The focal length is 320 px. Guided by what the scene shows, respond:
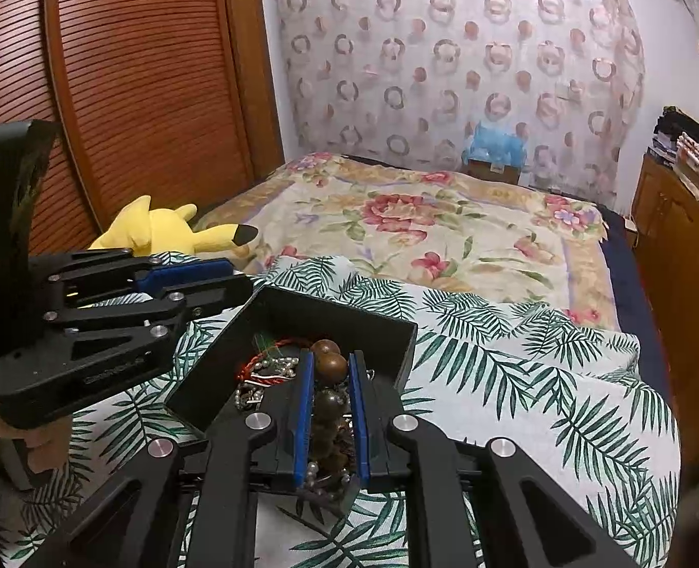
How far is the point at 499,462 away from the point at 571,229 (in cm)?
115.8

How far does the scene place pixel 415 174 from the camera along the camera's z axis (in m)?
1.272

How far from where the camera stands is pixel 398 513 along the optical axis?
0.531 ft

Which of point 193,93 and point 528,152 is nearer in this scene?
point 193,93

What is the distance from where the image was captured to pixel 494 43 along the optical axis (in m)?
1.249

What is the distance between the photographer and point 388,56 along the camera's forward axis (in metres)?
1.546

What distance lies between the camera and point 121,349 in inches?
3.59

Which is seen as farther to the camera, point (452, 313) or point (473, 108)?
point (473, 108)

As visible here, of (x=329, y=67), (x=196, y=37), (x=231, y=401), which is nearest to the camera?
(x=231, y=401)

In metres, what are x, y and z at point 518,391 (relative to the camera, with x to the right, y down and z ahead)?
(0.137, 0.085, 0.219)

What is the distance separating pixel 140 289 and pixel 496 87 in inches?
77.20

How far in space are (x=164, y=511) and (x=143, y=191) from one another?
1083 millimetres

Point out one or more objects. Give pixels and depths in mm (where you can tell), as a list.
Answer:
- wooden bead bracelet [329, 369]
- slatted wooden wardrobe doors [137, 69]: 658 mm

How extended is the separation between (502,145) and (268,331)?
71.82 inches

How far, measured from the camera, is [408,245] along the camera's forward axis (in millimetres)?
881

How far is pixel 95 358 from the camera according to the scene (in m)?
0.082

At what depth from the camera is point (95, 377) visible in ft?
0.266

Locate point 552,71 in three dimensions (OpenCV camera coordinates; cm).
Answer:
(115.2, -116.4, 119.1)
